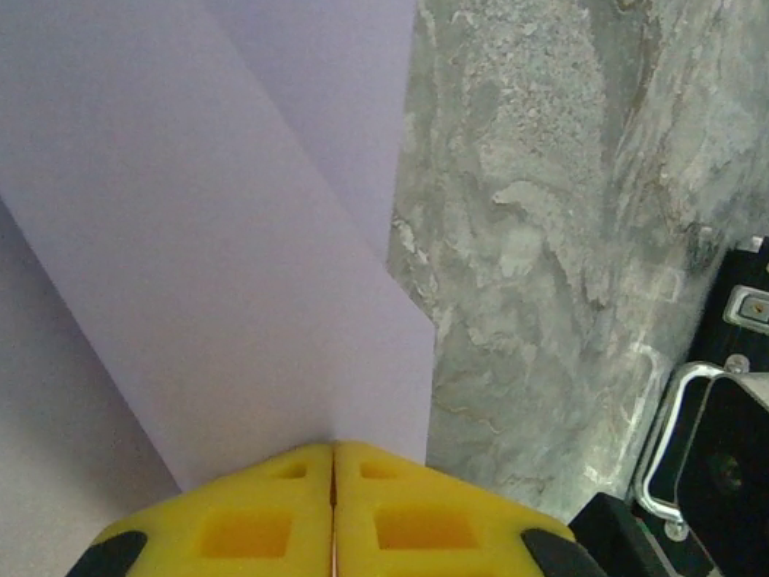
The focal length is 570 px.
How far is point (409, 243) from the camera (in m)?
0.120
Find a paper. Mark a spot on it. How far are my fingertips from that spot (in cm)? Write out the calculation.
Where the fingertips would meet: at (330, 473), depth: about 9.3 cm
Paper: at (242, 314), depth: about 7.3 cm
Ahead = object depth - fingertip depth = 7.3 - 9.3 = -2.0 cm
Right of the fingertips: about -1.1 cm
Down from the fingertips: about -2.8 cm
Distance = sqrt(ahead^2 + right^2 + down^2) = sqrt((-2.0)^2 + (-1.1)^2 + (-2.8)^2) = 3.6 cm
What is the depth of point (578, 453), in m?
0.263
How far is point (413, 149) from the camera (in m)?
0.113
